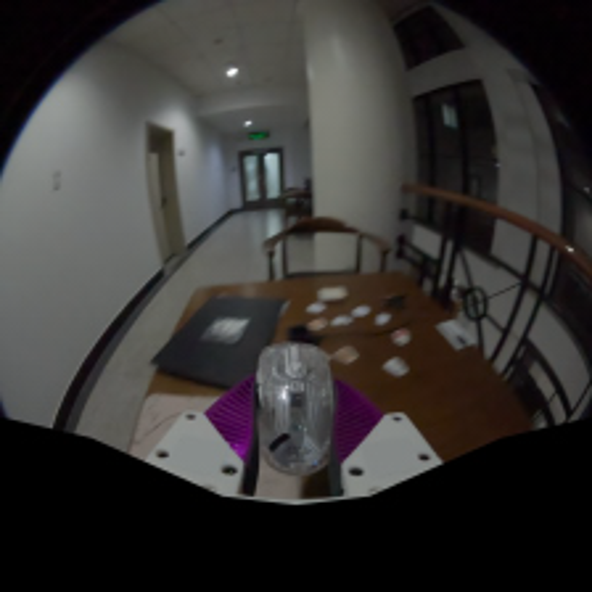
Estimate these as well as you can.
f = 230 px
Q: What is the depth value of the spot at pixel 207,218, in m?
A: Its depth is about 4.700 metres.
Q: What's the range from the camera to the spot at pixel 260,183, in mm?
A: I'd estimate 6423 millimetres.
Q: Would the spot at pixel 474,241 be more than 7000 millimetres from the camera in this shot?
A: no
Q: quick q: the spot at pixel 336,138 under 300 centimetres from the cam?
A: yes
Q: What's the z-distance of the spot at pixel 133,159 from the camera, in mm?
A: Depth: 1685 millimetres.
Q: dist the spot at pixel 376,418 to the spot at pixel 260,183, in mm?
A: It comes to 7298 millimetres.
